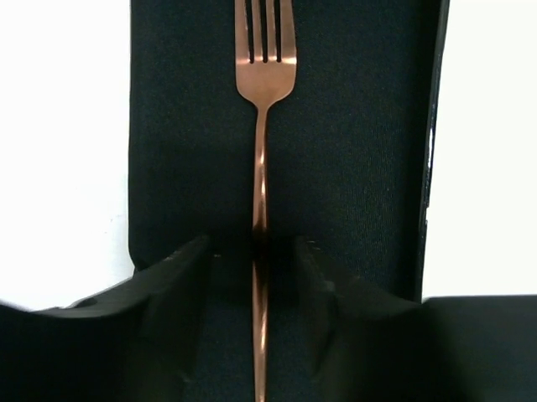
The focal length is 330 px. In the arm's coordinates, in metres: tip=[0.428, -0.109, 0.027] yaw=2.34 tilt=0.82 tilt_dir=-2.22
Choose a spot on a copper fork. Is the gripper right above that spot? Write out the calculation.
Copper fork: at (265, 76)
Spot straight below the gripper: (257, 241)
Offset right in the picture ≈ 0.006 m
Offset up in the picture ≈ 0.069 m
Picture right, in the arm's axes = (cos(yaw), sin(yaw)) = (cos(2.34), sin(2.34)) = (-0.696, 0.718)
Picture up, in the arm's axes = (-sin(yaw), cos(yaw)) = (-0.718, -0.696)
Move = offset right · picture right + offset up · picture up = 0.006 · (-0.696, 0.718) + 0.069 · (-0.718, -0.696) = (-0.054, -0.044) m
Target = tip + move = (0.428, -0.109) + (-0.054, -0.044) = (0.374, -0.153) m
Length of the move = √((-0.054)² + (-0.044)²) = 0.070 m
Lined up (within 0.02 m)? 0.070 ≥ 0.02, so no
